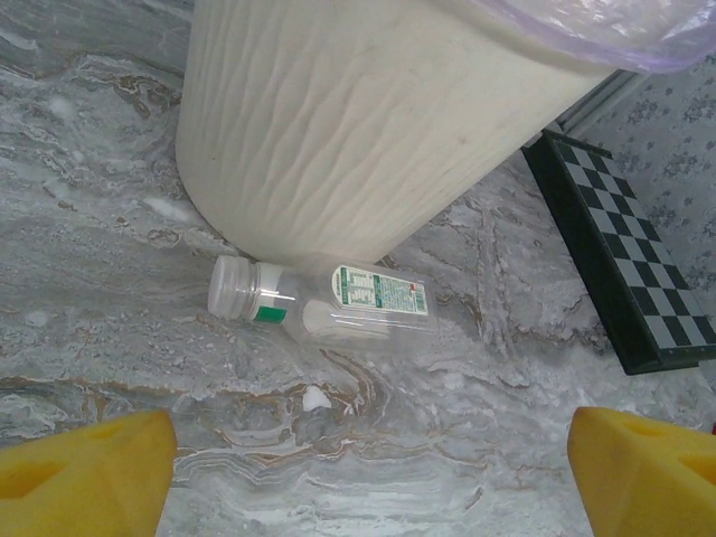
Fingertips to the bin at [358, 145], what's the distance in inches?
6.7

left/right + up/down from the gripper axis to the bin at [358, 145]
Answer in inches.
left: 0.2, up: 1.2

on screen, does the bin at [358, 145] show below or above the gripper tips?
above

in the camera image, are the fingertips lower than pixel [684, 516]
no

